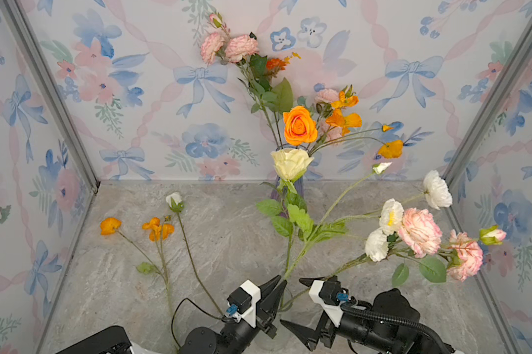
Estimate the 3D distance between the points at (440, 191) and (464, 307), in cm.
55.3
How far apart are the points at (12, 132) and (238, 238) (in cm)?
62.3
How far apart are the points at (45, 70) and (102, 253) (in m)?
0.501
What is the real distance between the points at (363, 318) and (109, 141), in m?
0.907
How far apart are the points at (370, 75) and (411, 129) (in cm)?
24.1
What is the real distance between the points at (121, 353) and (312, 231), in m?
0.359
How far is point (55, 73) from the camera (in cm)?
96.9
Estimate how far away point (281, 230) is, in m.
0.728
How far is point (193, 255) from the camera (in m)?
1.055
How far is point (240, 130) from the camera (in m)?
1.117
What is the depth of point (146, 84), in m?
1.002
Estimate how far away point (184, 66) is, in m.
0.964
